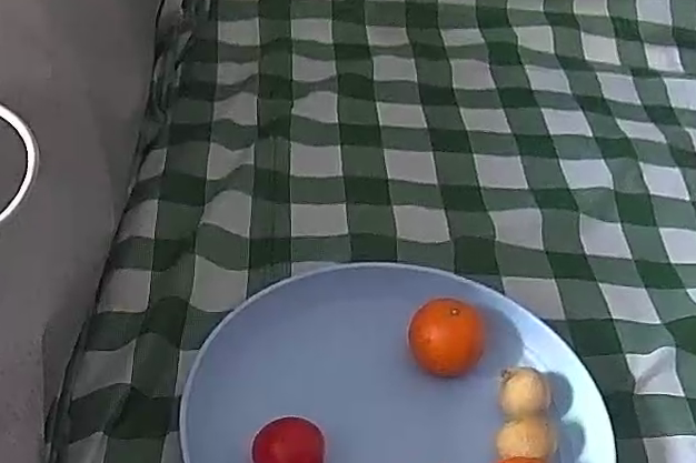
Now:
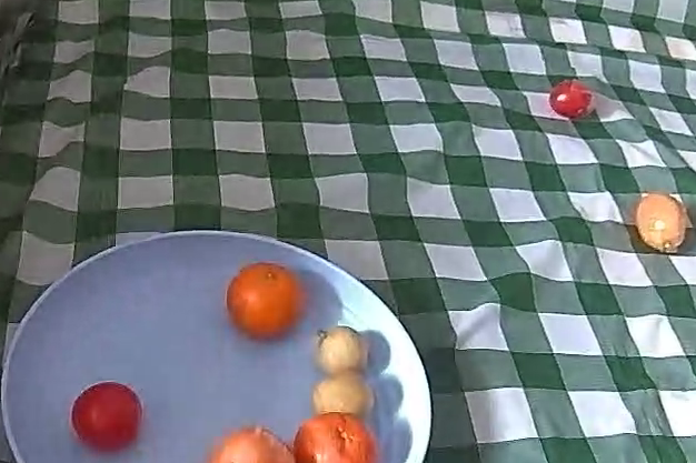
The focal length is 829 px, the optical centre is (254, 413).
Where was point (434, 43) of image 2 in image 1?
[596, 76]
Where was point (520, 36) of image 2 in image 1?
[679, 70]
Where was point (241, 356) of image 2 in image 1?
[424, 395]
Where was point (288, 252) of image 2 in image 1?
[469, 288]
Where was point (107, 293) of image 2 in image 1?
[286, 324]
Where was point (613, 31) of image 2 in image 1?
out of view
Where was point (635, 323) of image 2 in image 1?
out of view
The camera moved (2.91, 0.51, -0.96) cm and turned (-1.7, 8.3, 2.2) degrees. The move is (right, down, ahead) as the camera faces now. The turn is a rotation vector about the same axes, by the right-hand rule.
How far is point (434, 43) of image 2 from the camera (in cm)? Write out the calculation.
Same point in image 1: (596, 76)
Lens distortion: too large to triangulate
Estimated depth ≈ 60.8 cm
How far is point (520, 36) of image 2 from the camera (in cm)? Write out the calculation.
Same point in image 1: (679, 70)
Lens distortion: too large to triangulate
Estimated depth ≈ 62.8 cm
